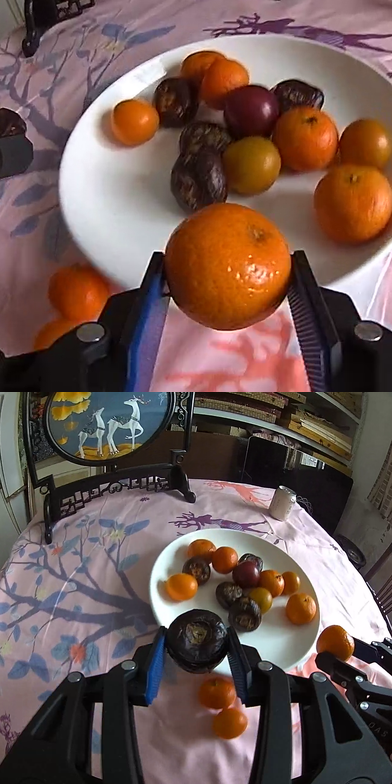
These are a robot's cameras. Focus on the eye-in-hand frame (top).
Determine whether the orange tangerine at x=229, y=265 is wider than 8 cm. nope
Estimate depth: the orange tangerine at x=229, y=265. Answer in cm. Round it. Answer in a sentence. Looking through the camera, the orange tangerine at x=229, y=265 is about 10 cm away.
